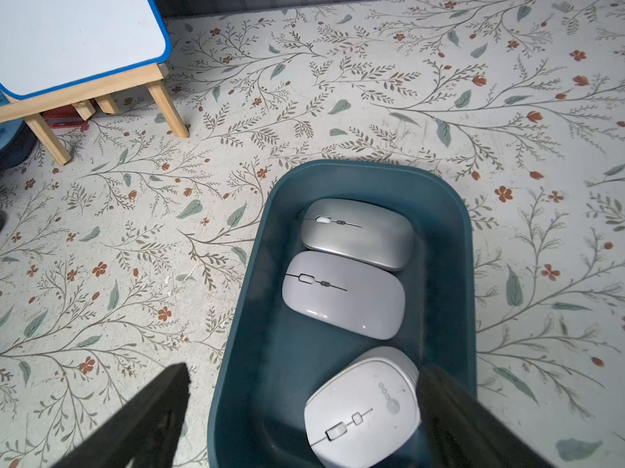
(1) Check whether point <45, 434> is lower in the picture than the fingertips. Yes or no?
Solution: Yes.
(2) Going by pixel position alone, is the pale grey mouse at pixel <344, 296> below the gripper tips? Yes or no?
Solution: No.
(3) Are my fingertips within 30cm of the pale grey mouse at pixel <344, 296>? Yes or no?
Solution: Yes.
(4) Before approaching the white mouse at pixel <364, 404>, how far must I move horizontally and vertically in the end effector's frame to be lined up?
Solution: Right 4.2cm, down 10.4cm.
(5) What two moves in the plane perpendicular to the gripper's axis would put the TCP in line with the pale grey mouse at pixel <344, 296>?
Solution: Right 3.2cm, down 6.3cm.
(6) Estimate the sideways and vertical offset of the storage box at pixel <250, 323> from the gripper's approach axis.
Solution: Left 4.6cm, down 7.1cm.
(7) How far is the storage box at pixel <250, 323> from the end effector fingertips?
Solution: 12.8cm.
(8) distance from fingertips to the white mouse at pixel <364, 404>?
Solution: 12.5cm.
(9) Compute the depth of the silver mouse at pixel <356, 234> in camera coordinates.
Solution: 24.9cm.
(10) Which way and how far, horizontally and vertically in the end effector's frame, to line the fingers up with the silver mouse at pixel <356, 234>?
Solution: Right 4.6cm, down 2.8cm.
